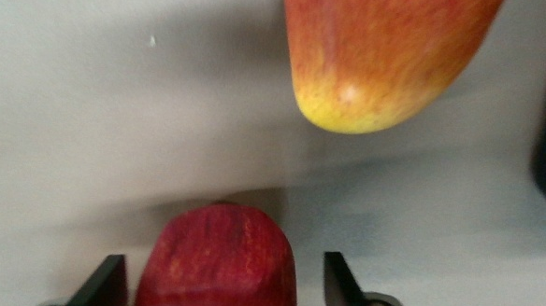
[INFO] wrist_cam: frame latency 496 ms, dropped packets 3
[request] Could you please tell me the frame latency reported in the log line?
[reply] 496 ms
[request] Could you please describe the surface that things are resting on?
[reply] They are resting on a plain, smooth, pale grey or whitish surface.
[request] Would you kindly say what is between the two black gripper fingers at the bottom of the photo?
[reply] A dark red, apple-like fruit is between the two black gripper fingers.
[request] From the tips of the fingers, how far is it to the red apple located at (215, 277)? (in centimetres) Format: JSON
[reply] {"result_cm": 4.0}
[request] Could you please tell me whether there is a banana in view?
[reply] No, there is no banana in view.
